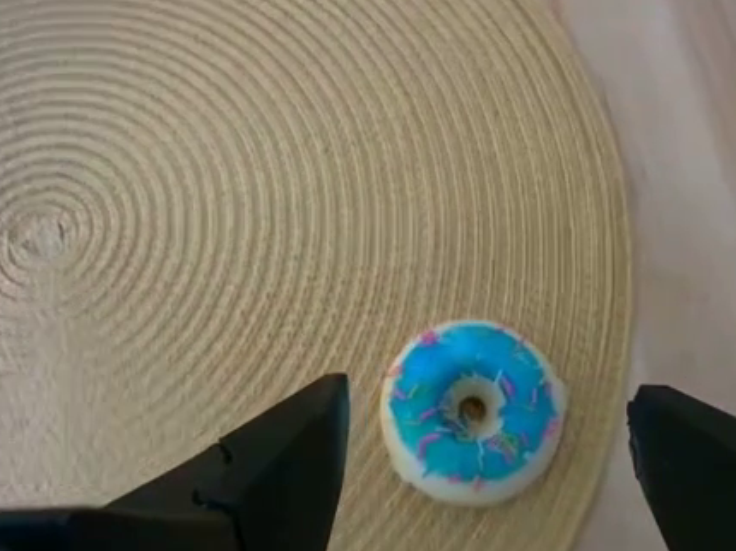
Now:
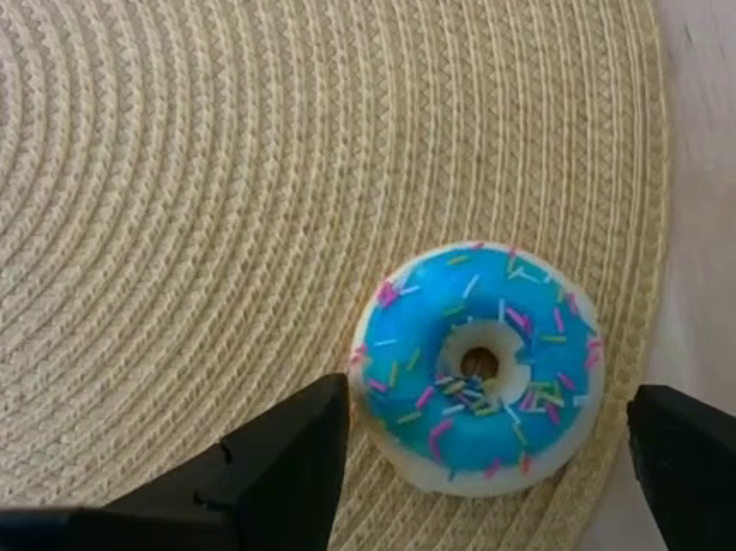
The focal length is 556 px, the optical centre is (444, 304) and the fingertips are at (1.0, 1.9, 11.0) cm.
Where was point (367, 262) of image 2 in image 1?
[413, 335]
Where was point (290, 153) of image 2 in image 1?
[357, 258]
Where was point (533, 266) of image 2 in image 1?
[520, 344]
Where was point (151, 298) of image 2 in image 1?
[257, 363]
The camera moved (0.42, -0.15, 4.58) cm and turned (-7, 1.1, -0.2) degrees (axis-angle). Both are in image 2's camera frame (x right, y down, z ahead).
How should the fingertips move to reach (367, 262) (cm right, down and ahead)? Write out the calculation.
Match in image 1: (413, 335)
Lens distortion: small
Without the rotation = (413, 335) rotated by (7, -1.1, 0.2) degrees = (402, 267)
Shift in x = 402 - 367 = 35 px
Pixels from centre = 402 - 444 = -42 px
Depth = (focal length * move right - pixels from centre * move ahead) / shift = (556 * 0.42 - (-42) * 4.58) / 35 = (233.52 - (-192.36)) / 35 = 425.88 / 35 = 12.2 cm
Right of the camera = (x - centre x) * depth / focal length = (367 - 444) * 12.2 / 556 = -1.7 cm
Down from the camera = (y - centre y) * depth / focal length = (262 - 304) * 12.2 / 556 = -0.9 cm
From the fingertips = (right, down, depth) - fingertips = (-1.7, -0.9, 12.2) - (1.0, 1.9, 11.0) = (-2.7, -2.8, 1.2) cm
Would closing now pinch that exact spot? no
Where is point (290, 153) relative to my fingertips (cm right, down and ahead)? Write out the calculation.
Match in image 1: (357, 258)
Lens distortion: small
Without the rotation = (357, 258) rotated by (7, -1.1, 0.2) degrees = (345, 188)
Shift in x = 345 - 290 = 55 px
Pixels from centre = 345 - 444 = -99 px
Depth = (focal length * move right - pixels from centre * move ahead) / shift = (556 * 0.42 - (-99) * 4.58) / 55 = (233.52 - (-453.42)) / 55 = 686.94 / 55 = 12.5 cm
Right of the camera = (x - centre x) * depth / focal length = (290 - 444) * 12.5 / 556 = -3.5 cm
Down from the camera = (y - centre y) * depth / focal length = (153 - 304) * 12.5 / 556 = -3.4 cm
From the fingertips = (right, down, depth) - fingertips = (-3.5, -3.4, 12.5) - (1.0, 1.9, 11.0) = (-4.5, -5.3, 1.5) cm
Would closing now pinch that exact spot? no
